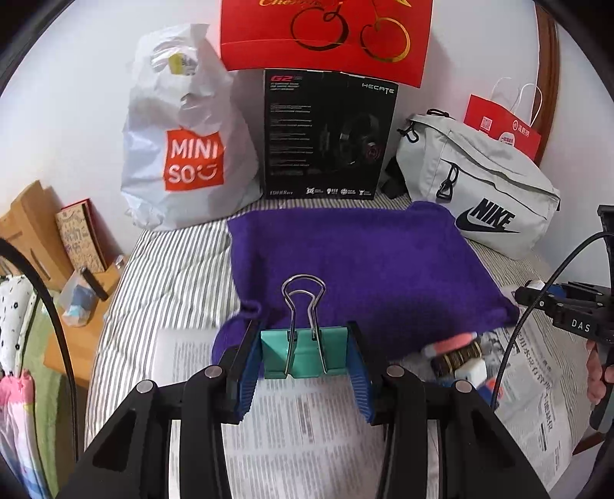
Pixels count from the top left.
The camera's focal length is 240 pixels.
Give me the depth of the purple towel @ (365, 261).
1. 31.4cm 2. 14.5cm
Answer: 1
Identify the one closer to the camera: the white Miniso bag @ (184, 146) or the black headset box @ (326, 134).
1. the white Miniso bag 2. the black headset box
Answer: 1
distance camera the grey Nike bag @ (484, 192)
1. 49.0cm 2. 12.1cm 3. 19.3cm 4. 30.8cm
Answer: 4
Please report the distance between the lens and the teal binder clip @ (294, 355).
1. 19.0cm 2. 10.7cm 3. 33.8cm 4. 59.9cm
Answer: 2
What distance separates the striped bed @ (180, 269) from the purple towel @ (365, 261)?
1. 12.8cm 2. 25.5cm 3. 50.8cm
Answer: 2
Please identify which of the newspaper @ (292, 418) and the striped bed @ (180, 269) is nearest the camera.
1. the striped bed 2. the newspaper
Answer: 2
Tell me the distance between the camera and the spot at pixel (162, 163).
1. 51.5cm 2. 25.8cm
Answer: 2
